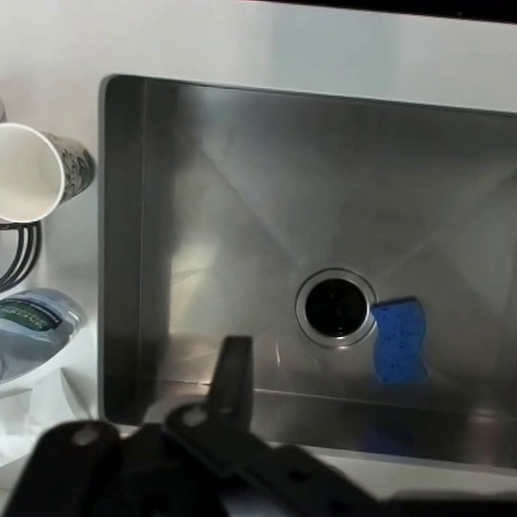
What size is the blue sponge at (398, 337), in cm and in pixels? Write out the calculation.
Physical size: about 12.4 cm
Opposite edges: (398, 299), (400, 384)
Size in the image = sqrt((400 - 398)^2 + (384 - 299)^2) = 85 px
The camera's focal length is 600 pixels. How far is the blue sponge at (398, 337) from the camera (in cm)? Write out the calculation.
Depth = focal length * physical size / size in the image = 600 * 12.4 / 85 = 87.5 cm
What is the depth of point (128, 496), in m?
0.11
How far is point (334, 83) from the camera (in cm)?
60.8
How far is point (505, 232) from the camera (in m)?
0.81
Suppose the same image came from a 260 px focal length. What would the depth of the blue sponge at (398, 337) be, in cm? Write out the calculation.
Depth = focal length * physical size / size in the image = 260 * 12.4 / 85 = 37.9 cm
